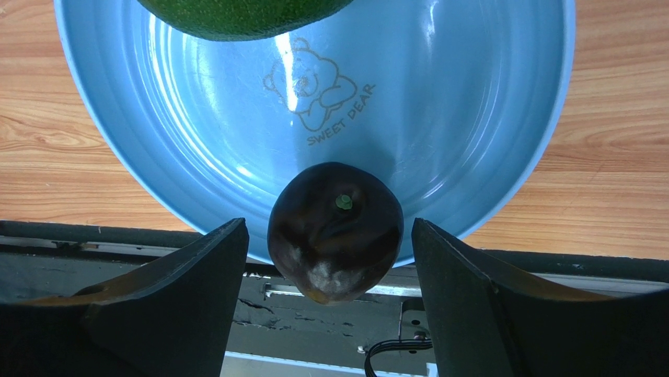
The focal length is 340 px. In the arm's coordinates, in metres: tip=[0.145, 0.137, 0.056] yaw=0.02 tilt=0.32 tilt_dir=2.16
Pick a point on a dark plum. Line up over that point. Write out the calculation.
Dark plum: at (335, 230)
Going straight down, the gripper lands at: (328, 226)
Offset right in the picture ≈ 0.004 m
Offset up in the picture ≈ 0.005 m
Picture right, in the arm's axes = (cos(yaw), sin(yaw)) = (cos(0.02), sin(0.02)) = (1.000, 0.020)
Picture up, in the arm's axes = (-sin(yaw), cos(yaw)) = (-0.020, 1.000)
Move = offset right · picture right + offset up · picture up = 0.004 · (1.000, 0.020) + 0.005 · (-0.020, 1.000) = (0.004, 0.005) m
New position = tip + move = (0.145, 0.137) + (0.004, 0.005) = (0.149, 0.142) m
Length of the move = √(0.004² + 0.005²) = 0.006 m
Lined up before the move (within 0.02 m)? 0.006 < 0.02, so yes
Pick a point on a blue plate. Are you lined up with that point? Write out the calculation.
Blue plate: at (486, 118)
Going straight down, the gripper lands at: (328, 226)
Offset right in the picture ≈ 0.063 m
Offset up in the picture ≈ 0.041 m
Picture right, in the arm's axes = (cos(yaw), sin(yaw)) = (cos(0.02), sin(0.02)) = (1.000, 0.020)
Picture up, in the arm's axes = (-sin(yaw), cos(yaw)) = (-0.020, 1.000)
Move = offset right · picture right + offset up · picture up = 0.063 · (1.000, 0.020) + 0.041 · (-0.020, 1.000) = (0.062, 0.042) m
New position = tip + move = (0.145, 0.137) + (0.062, 0.042) = (0.207, 0.179) m
Length of the move = √(0.062² + 0.042²) = 0.075 m
Lined up (within 0.02 m)? 0.075 ≥ 0.02, so no
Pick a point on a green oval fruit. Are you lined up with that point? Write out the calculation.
Green oval fruit: at (243, 16)
Going straight down, the gripper lands at: (328, 226)
Offset right in the picture ≈ -0.019 m
Offset up in the picture ≈ 0.086 m
Picture right, in the arm's axes = (cos(yaw), sin(yaw)) = (cos(0.02), sin(0.02)) = (1.000, 0.020)
Picture up, in the arm's axes = (-sin(yaw), cos(yaw)) = (-0.020, 1.000)
Move = offset right · picture right + offset up · picture up = -0.019 · (1.000, 0.020) + 0.086 · (-0.020, 1.000) = (-0.021, 0.086) m
New position = tip + move = (0.145, 0.137) + (-0.021, 0.086) = (0.124, 0.223) m
Length of the move = √((-0.021)² + 0.086²) = 0.089 m
Lined up (within 0.02 m)? 0.089 ≥ 0.02, so no
